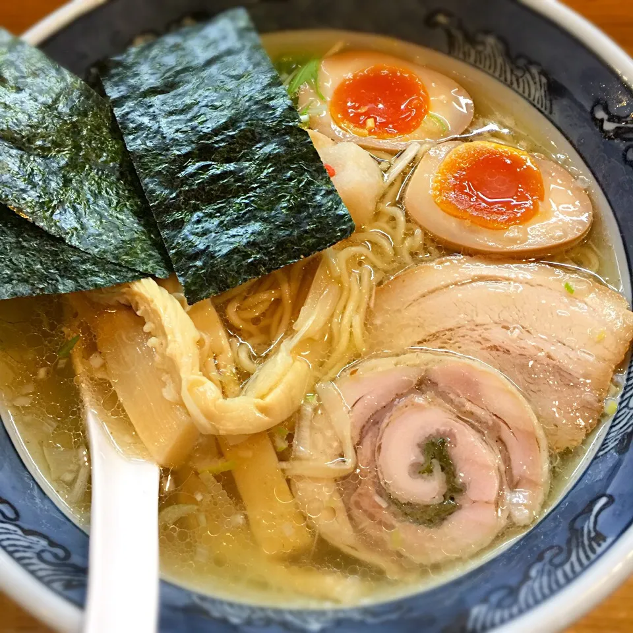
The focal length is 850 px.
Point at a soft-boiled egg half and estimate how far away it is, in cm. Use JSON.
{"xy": [497, 200], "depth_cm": 25.7}
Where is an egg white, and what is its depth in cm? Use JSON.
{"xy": [513, 240], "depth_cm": 25.3}
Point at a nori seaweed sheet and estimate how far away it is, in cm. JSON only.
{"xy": [221, 155], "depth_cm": 24.3}
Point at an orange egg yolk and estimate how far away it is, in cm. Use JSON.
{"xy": [488, 184], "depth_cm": 25.9}
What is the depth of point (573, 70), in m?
0.258
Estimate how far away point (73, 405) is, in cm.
24.7
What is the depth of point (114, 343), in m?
0.238
